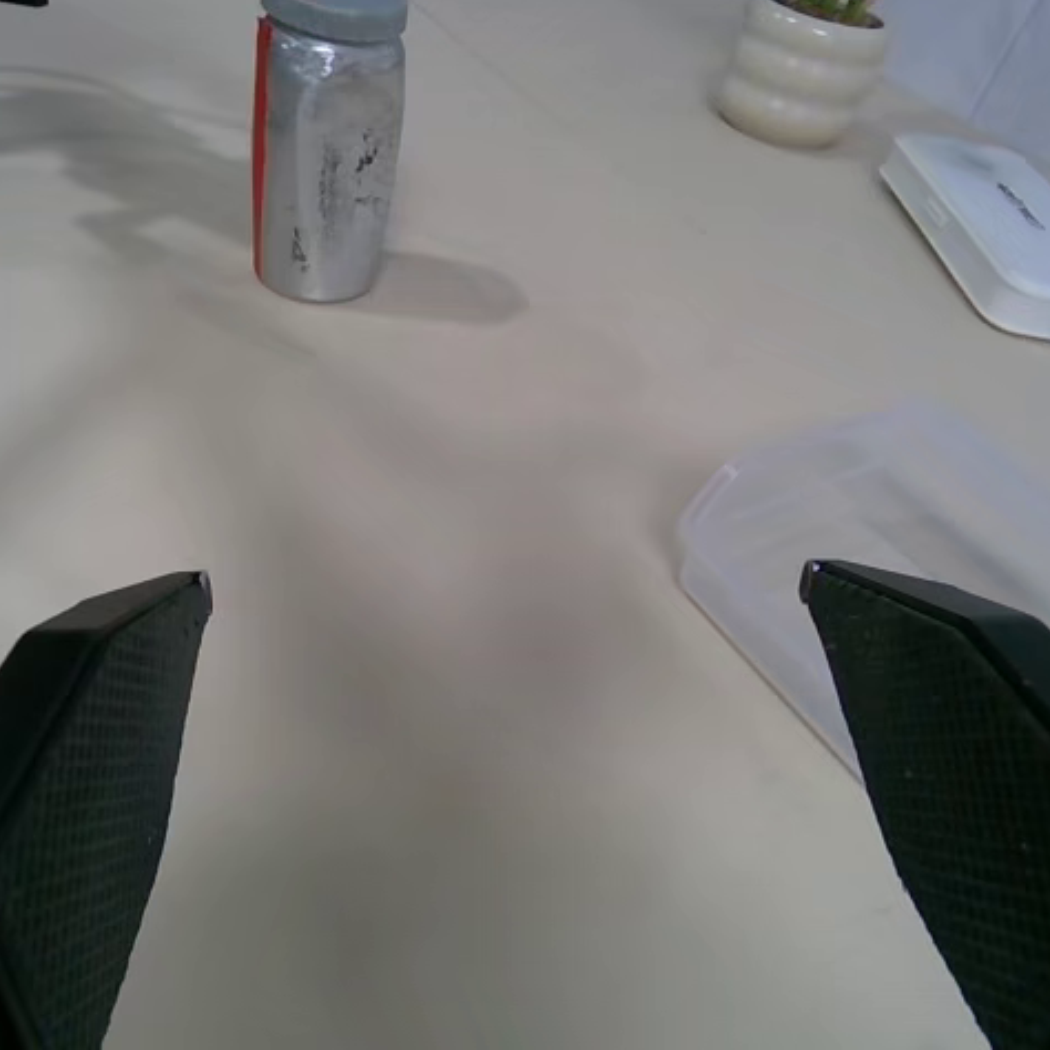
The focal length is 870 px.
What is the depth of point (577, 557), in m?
0.272
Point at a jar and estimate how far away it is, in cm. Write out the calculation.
Position in the image: (326, 165)
Edges: (250, 142), (399, 146)
Size in the image = sqrt((399 - 250)^2 + (146 - 142)^2) = 149 px
True size: about 5.5 cm
Depth = focal length * true size / size in the image = 870 * 5.5 / 149 = 32.1 cm
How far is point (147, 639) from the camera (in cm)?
8.4
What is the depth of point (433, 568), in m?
0.260
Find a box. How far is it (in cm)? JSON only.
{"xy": [904, 539], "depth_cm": 30.1}
